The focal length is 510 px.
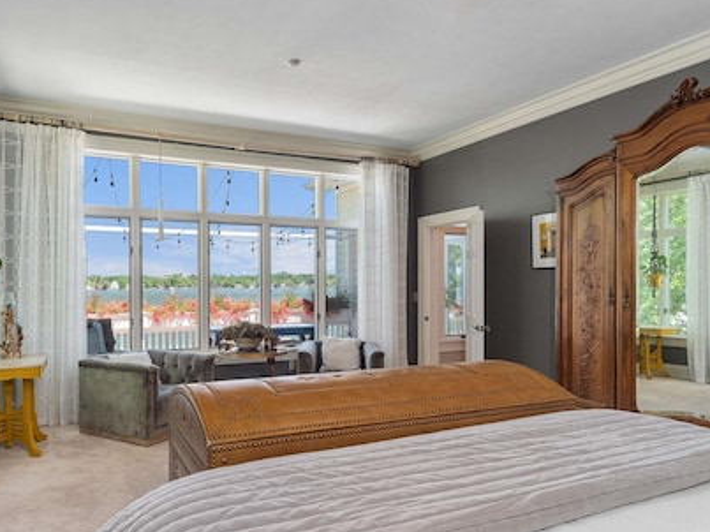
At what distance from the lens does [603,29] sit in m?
3.33

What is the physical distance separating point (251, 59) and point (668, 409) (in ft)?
10.9

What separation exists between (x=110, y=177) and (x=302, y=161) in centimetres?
194

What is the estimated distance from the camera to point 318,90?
13.4 ft

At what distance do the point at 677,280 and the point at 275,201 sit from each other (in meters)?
3.66

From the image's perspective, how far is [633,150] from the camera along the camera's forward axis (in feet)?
10.7

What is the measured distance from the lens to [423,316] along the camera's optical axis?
5661 mm

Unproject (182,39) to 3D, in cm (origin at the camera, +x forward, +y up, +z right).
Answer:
(313, 142, -110)

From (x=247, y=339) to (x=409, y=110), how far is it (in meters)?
2.51

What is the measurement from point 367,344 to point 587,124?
2693 millimetres

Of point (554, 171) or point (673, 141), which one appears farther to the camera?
point (554, 171)

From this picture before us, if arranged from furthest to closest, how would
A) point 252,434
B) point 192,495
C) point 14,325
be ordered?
point 14,325, point 252,434, point 192,495

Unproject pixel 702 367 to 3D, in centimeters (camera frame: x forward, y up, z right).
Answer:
(298, -55, 183)

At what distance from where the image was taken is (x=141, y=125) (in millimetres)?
4470

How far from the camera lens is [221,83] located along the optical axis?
3828 millimetres

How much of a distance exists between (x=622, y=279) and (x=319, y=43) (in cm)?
235

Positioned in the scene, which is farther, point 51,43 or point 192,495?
point 51,43

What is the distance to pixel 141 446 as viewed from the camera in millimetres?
3522

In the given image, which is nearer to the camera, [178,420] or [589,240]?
[178,420]

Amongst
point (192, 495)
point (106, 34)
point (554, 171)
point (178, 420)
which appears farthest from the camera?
point (554, 171)

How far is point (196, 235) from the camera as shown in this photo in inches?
196

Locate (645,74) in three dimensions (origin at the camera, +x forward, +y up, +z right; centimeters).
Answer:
(381, 129, 194)

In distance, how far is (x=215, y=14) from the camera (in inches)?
113
